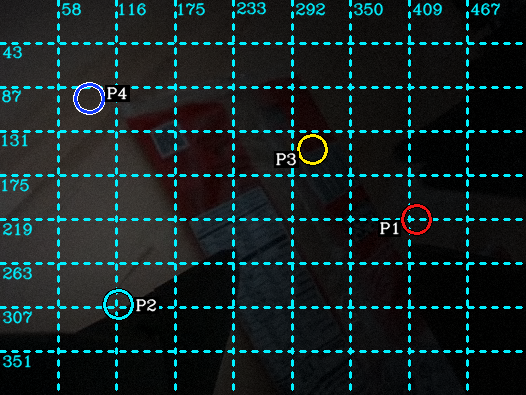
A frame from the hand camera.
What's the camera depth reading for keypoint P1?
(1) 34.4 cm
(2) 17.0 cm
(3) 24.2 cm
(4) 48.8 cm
3

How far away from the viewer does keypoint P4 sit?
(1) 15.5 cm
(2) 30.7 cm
1

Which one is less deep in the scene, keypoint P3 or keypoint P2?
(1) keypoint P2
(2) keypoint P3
1

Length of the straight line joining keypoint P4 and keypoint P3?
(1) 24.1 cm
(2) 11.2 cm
2

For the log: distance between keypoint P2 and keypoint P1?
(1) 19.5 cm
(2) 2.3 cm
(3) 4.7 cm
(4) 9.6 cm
1

